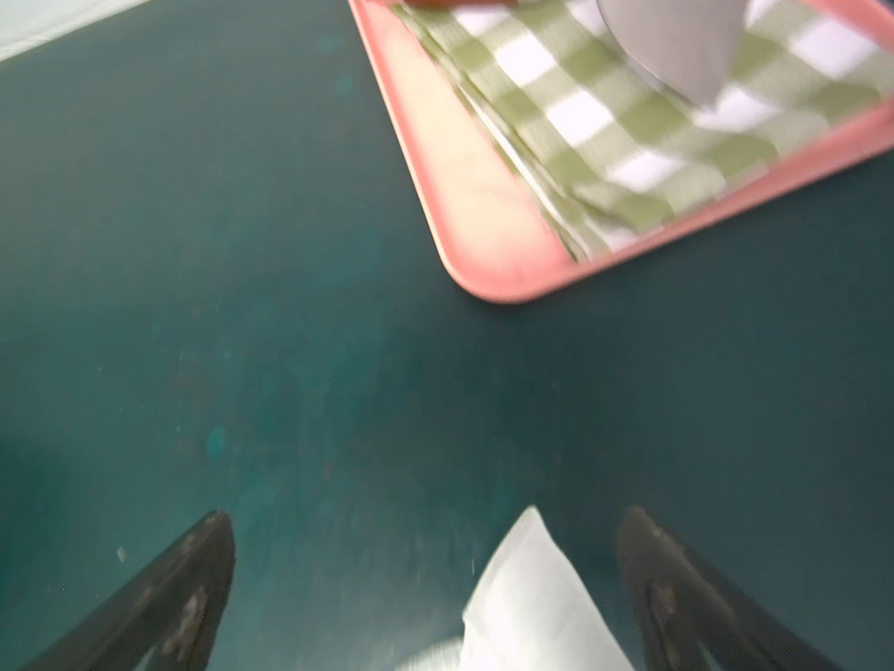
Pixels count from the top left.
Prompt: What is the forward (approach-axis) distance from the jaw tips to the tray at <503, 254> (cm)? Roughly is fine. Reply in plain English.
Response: Along the gripper's pointing direction, the tray at <503, 254> lies ahead of the fingertips by 12 cm.

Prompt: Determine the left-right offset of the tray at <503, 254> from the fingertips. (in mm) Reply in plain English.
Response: The left/right displacement of the tray at <503, 254> relative to the tool tip is 40 mm right.

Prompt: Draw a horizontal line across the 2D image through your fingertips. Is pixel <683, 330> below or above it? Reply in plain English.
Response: In the 2D image, pixel <683, 330> is above the fingertips.

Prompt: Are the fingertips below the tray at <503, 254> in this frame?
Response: Yes.

